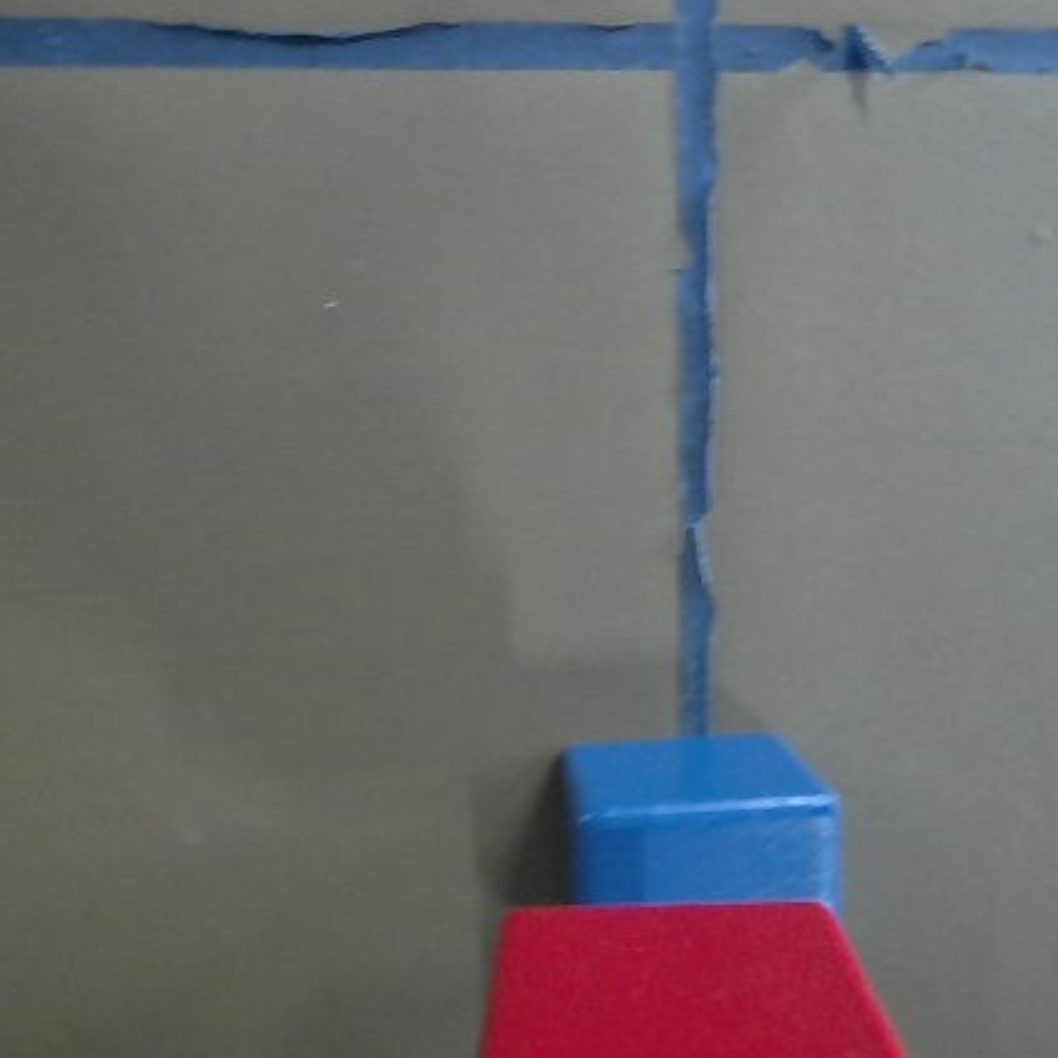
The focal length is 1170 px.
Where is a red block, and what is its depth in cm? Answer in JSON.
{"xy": [687, 1019], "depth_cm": 14.8}
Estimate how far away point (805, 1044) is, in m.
0.14
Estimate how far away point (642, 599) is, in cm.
26.7
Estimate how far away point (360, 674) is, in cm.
26.1
